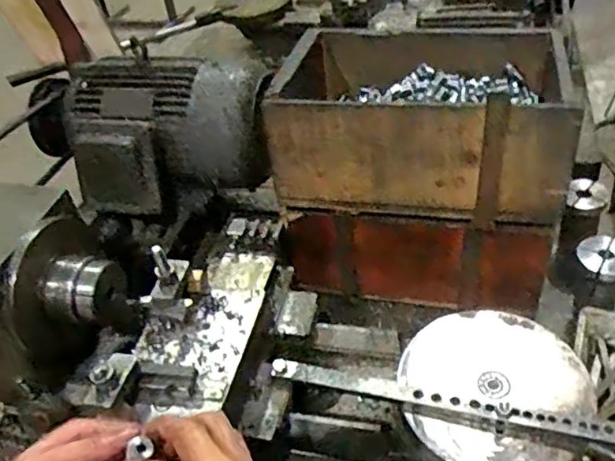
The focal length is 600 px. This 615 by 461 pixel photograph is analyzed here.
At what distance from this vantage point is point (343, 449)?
603 mm

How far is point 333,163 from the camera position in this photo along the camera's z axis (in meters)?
0.72

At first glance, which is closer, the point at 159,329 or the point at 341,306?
the point at 159,329

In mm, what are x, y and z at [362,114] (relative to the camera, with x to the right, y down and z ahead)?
(62, -130, 670)

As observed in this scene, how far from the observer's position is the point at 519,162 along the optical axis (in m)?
0.66

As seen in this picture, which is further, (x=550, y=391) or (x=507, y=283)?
(x=507, y=283)

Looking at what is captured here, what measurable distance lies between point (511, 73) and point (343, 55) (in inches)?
9.34

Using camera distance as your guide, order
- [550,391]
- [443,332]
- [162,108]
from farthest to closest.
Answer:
[162,108], [443,332], [550,391]

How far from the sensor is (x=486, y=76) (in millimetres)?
827

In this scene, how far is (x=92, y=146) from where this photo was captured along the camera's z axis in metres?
0.84

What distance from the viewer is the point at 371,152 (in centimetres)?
70.3

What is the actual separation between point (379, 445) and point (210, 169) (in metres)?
0.48

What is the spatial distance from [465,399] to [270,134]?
0.37 metres

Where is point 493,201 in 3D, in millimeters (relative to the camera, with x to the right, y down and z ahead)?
(223, -35, 705)

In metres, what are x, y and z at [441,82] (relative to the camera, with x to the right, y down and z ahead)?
(0.180, -0.198, 0.794)

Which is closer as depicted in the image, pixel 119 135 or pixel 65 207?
pixel 65 207

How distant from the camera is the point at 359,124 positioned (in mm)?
679

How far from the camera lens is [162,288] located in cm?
61.6

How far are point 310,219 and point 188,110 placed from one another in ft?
0.80

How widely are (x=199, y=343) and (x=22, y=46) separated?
88.8 centimetres

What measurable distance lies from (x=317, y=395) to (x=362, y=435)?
0.17 metres

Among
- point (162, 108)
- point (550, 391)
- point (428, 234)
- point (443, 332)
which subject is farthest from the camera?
point (162, 108)

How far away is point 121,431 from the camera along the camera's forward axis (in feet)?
1.31
